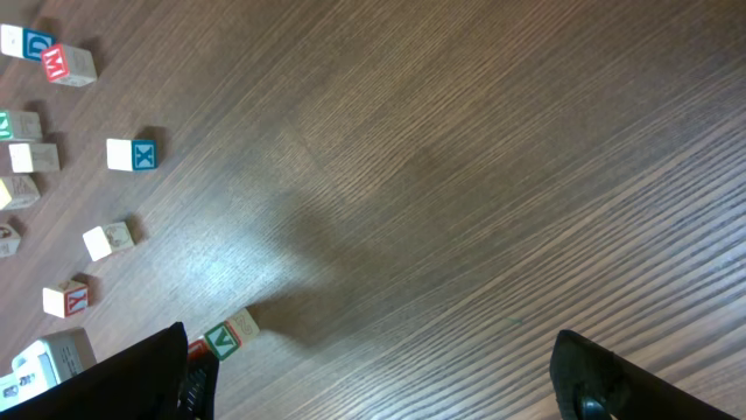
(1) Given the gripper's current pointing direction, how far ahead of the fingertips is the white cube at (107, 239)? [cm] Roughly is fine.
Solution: I'd say 27 centimeters.
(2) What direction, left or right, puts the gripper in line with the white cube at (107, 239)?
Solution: For the white cube at (107, 239), it's left.
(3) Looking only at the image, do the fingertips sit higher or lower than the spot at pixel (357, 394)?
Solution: The fingertips are higher in the image.
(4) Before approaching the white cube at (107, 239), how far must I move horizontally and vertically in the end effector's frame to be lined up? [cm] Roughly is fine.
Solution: You'd move 27 centimeters to the left and 12 centimeters down.
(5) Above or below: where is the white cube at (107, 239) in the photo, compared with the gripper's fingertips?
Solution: In the photo, the white cube at (107, 239) is above the gripper's fingertips.
